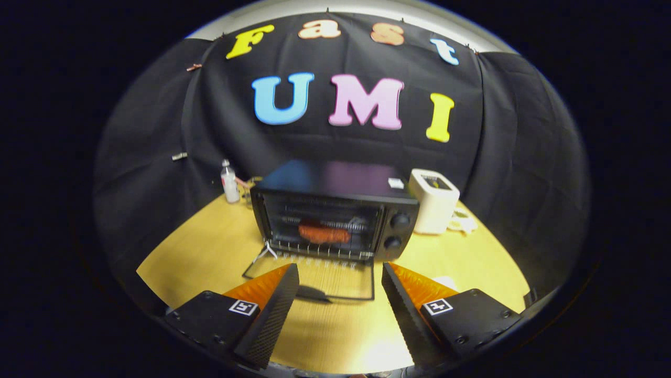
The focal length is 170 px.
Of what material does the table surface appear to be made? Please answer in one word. Wood
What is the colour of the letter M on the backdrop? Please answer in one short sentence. The letter M is pink.
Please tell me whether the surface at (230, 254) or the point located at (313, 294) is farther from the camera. Looks like the surface at (230, 254).
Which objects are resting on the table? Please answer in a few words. Toaster oven, bottle, white appliance
